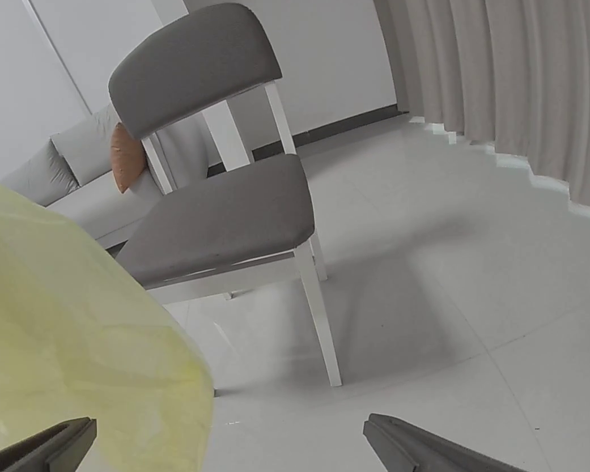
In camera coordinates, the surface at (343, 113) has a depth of 207.0 cm.
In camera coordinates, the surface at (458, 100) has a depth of 142.6 cm.
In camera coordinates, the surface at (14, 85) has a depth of 137.9 cm.
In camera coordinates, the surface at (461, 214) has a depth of 103.8 cm.
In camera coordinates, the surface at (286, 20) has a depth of 166.1 cm.
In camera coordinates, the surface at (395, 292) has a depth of 83.1 cm.
